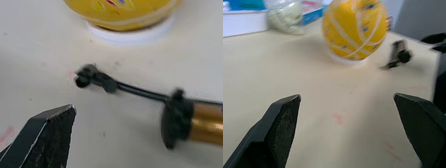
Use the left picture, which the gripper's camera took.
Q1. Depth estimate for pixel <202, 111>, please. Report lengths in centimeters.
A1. The camera is 15.0 cm from pixel <202, 111>.

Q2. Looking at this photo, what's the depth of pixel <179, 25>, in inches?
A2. Roughly 11.7 in.

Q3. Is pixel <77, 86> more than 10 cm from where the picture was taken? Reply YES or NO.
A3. YES

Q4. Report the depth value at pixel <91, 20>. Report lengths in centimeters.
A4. Approximately 24.4 cm.

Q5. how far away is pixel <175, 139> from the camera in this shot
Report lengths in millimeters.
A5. Somewhere near 147 mm.

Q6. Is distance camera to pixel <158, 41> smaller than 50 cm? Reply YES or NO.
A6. YES

